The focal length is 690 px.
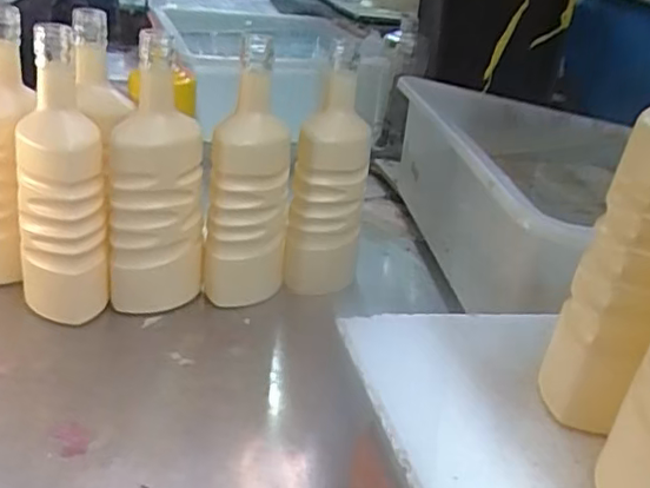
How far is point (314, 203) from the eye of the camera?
69.6 cm

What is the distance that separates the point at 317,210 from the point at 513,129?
1.233ft

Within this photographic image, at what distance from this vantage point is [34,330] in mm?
613

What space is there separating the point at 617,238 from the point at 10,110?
19.62 inches

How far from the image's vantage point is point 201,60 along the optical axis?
0.973 m

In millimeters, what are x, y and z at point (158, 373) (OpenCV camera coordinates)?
(-145, 112, 592)

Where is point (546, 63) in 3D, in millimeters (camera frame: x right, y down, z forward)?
(346, -282, 1092)

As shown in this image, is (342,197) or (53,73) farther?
(342,197)

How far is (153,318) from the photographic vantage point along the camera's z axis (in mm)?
663

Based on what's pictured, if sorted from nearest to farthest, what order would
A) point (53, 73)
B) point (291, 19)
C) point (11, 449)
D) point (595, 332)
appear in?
point (595, 332), point (11, 449), point (53, 73), point (291, 19)

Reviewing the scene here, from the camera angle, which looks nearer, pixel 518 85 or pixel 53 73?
pixel 53 73

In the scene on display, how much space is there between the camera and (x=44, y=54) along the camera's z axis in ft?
1.770

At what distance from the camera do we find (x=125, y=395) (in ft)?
1.840

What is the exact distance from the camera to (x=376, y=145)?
3.829 ft

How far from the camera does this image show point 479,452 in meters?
0.370

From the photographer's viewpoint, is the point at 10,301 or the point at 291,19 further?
the point at 291,19

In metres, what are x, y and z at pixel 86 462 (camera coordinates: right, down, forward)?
(-0.173, 0.158, 0.490)

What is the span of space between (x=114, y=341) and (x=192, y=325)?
7.6cm

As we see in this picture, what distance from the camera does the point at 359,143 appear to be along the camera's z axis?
26.56 inches

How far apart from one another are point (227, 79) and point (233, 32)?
406mm

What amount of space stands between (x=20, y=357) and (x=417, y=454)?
372mm

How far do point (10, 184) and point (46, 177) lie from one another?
0.080 m

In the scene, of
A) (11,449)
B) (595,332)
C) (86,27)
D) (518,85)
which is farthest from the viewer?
(518,85)
